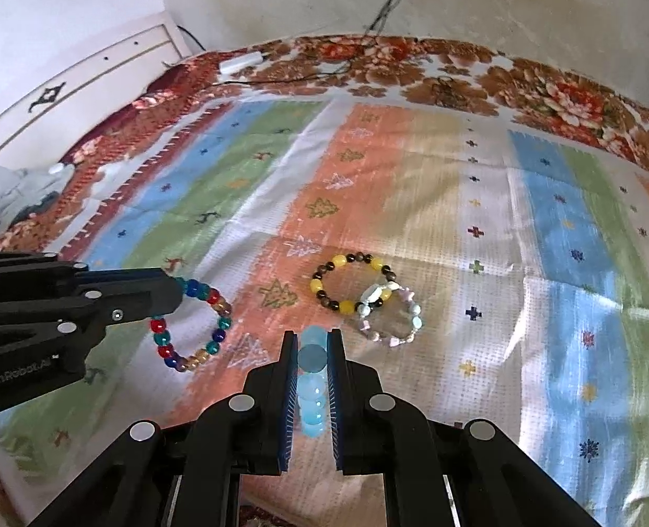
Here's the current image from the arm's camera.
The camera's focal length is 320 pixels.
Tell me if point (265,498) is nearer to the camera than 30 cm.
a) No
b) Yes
b) Yes
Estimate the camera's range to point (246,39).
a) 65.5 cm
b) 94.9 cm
b) 94.9 cm
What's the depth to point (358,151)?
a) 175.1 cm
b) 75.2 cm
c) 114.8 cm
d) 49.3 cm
d) 49.3 cm
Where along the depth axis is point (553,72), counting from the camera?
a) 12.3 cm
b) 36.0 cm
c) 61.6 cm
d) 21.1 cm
c) 61.6 cm
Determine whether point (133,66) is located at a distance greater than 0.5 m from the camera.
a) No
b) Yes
b) Yes
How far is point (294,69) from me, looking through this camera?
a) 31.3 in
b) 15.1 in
a) 31.3 in
